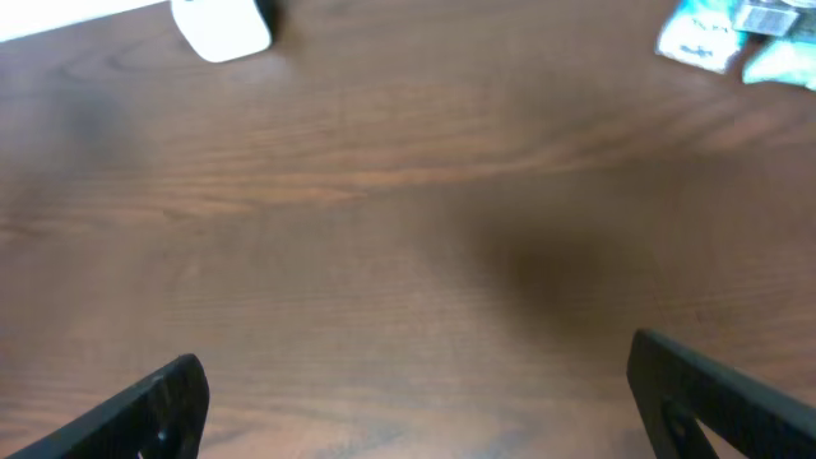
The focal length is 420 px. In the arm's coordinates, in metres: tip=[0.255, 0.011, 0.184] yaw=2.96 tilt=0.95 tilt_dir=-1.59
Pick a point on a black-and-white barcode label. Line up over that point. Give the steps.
Black-and-white barcode label: pixel (760, 24)
Going straight down, the gripper lands at: (470, 426)
Error right in the picture ~ 0.227 m
Error up in the picture ~ 0.256 m
Picture right, in the arm's axes = (cos(yaw), sin(yaw)) = (cos(2.96), sin(2.96)) = (-0.984, 0.181)
Picture up, in the arm's axes = (-sin(yaw), cos(yaw)) = (-0.181, -0.984)
Move = error right * picture right + error up * picture up = 0.227 * (-0.984, 0.181) + 0.256 * (-0.181, -0.984) = (-0.270, -0.211) m
New position = tip + move = (0.255, 0.011) + (-0.270, -0.211) = (-0.015, -0.200) m
Distance to move = sqrt((-0.270)**2 + (-0.211)**2) = 0.343 m
Lined up to begin with (within 0.02 m)? 0.343 >= 0.02, so no
